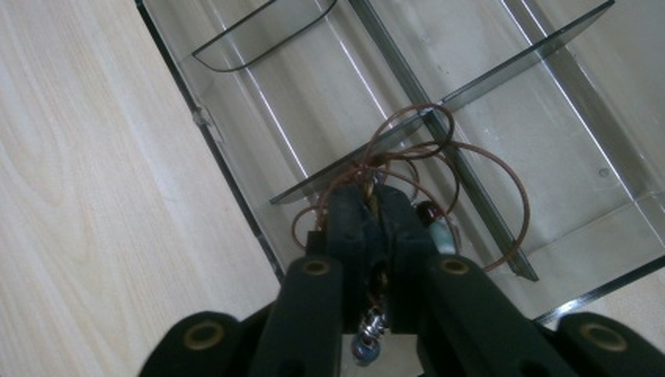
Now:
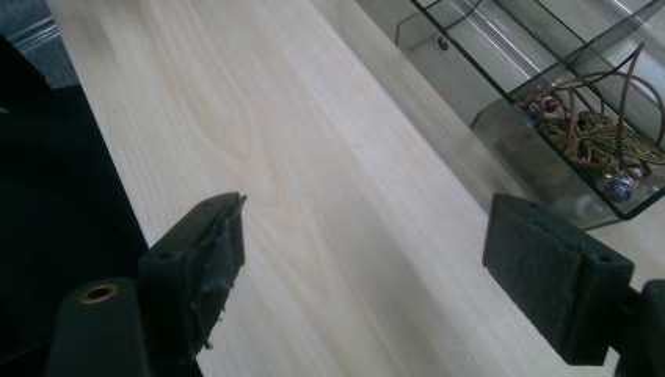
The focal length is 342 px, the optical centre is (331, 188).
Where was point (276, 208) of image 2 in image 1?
[86, 266]
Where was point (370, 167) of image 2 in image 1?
[183, 228]
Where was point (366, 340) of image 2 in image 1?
out of view
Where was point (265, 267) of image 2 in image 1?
[75, 329]
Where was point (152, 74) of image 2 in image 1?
out of view
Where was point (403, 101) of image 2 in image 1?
[228, 144]
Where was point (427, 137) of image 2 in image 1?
[249, 196]
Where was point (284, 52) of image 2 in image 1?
[100, 65]
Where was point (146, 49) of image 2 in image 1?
out of view
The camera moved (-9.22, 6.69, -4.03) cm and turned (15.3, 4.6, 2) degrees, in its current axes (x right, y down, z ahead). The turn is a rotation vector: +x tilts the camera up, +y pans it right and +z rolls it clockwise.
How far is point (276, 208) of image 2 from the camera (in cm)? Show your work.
Same point in image 1: (86, 266)
Lens distortion: small
Without the rotation = (86, 266) rotated by (-15.3, -4.6, -2) degrees = (15, 392)
Shift in x = 15 − 276 = -261 px
Pixels from centre = 15 − 331 = -316 px
Depth = (focal length × move right − pixels from centre × move ahead) ÷ shift = (342 × (-9.22) − (-316) × (-4.03)) ÷ (-261) = (-3153.24 − 1273.48) ÷ (-261) = -4426.72 ÷ (-261) = 17.0 cm
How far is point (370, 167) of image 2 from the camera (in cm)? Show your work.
Same point in image 1: (183, 228)
Lens distortion: small
Without the rotation = (183, 228) rotated by (-15.3, -4.6, -2) degrees = (140, 336)
Shift in x = 140 − 370 = -230 px
Pixels from centre = 140 − 331 = -191 px
Depth = (focal length × move right − pixels from centre × move ahead) ÷ shift = (342 × (-9.22) − (-191) × (-4.03)) ÷ (-230) = (-3153.24 − 769.73) ÷ (-230) = -3922.97 ÷ (-230) = 17.1 cm
